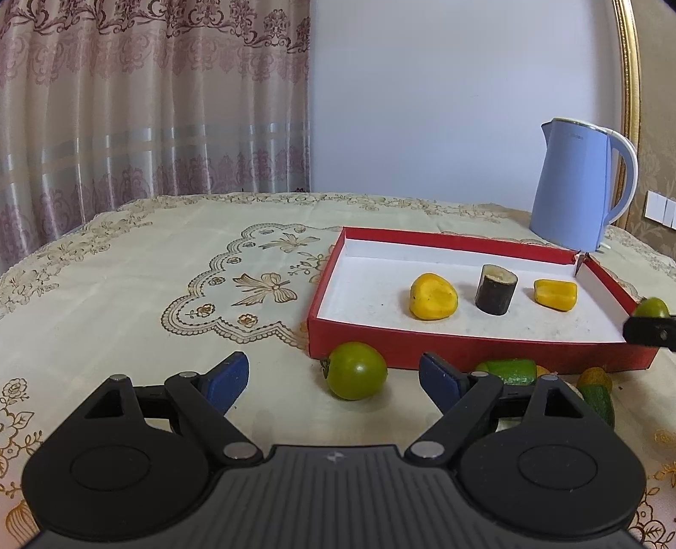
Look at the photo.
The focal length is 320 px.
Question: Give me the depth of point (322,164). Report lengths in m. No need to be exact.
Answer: 1.37 m.

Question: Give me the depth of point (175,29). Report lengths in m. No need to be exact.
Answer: 0.71 m.

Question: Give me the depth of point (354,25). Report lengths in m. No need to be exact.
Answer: 1.04 m.

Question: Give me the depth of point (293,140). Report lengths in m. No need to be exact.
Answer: 1.32 m.

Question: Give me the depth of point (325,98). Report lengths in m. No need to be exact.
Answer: 1.23 m.

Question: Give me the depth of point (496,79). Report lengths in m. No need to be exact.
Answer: 0.90 m.

